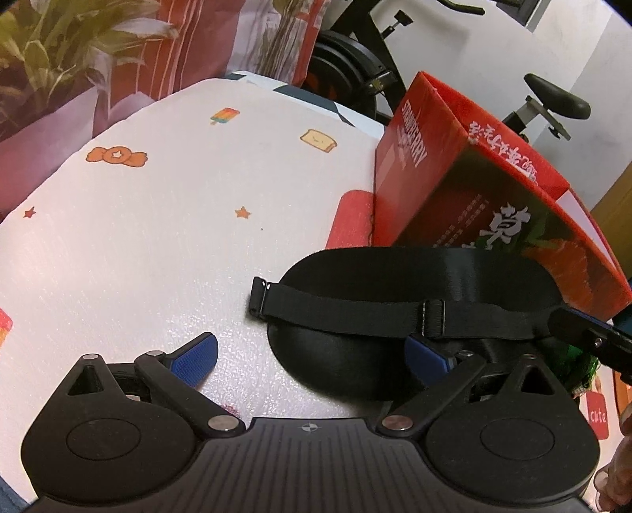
Tell me how far into the scene the spot at (x=418, y=61) sits, measured from the camera. Report lengths in centimetres.

approximately 85.1 centimeters

how far away is the spot at (x=373, y=69) from the camera in this shot
Report lengths in centimetres.

approximately 70.6 centimeters

Depth reading at the spot at (x=120, y=80)? Report lengths in centimetres.

approximately 20.1 centimeters

From the camera's point of view, is the spot at (x=107, y=63) more than 10 centimeters away? (Y/N)

Y

